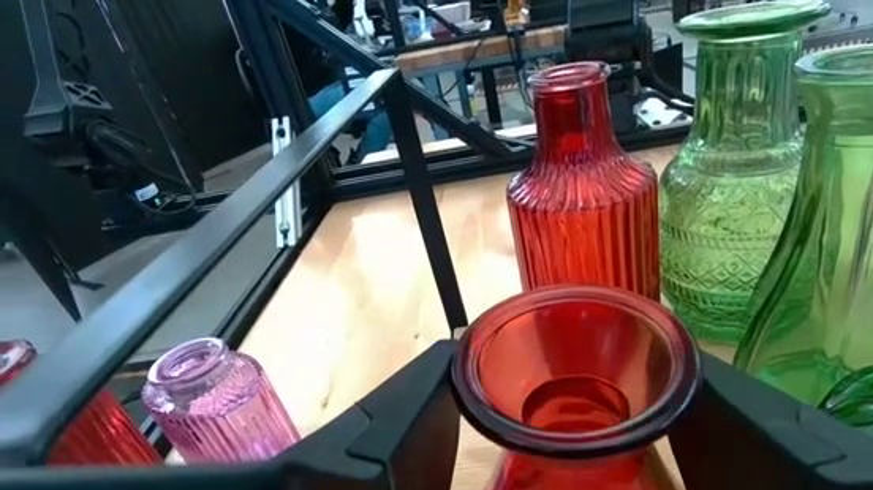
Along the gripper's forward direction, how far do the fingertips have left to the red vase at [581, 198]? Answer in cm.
Approx. 9.6 cm

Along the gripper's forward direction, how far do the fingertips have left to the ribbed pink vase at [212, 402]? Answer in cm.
Approx. 9.5 cm

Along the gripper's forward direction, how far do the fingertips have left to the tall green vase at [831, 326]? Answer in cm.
Approx. 4.8 cm

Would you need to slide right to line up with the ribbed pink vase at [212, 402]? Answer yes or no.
No

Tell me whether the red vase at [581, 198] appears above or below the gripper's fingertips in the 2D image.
Above

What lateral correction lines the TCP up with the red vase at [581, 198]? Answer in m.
Right 0.018 m

